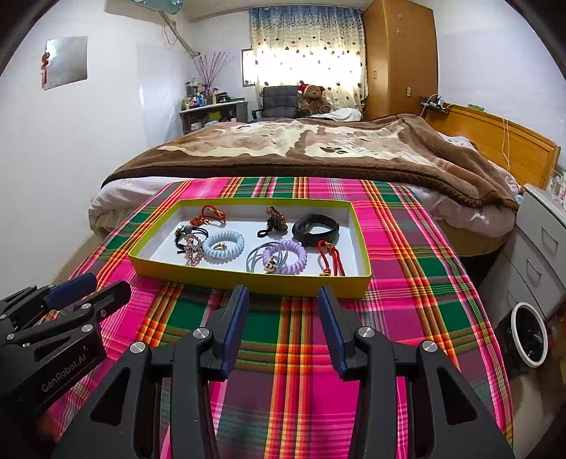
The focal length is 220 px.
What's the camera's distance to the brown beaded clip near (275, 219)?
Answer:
That's 285 millimeters.
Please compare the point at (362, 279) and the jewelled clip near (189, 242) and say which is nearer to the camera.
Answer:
It's the point at (362, 279).
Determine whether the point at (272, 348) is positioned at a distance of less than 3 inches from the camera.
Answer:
No.
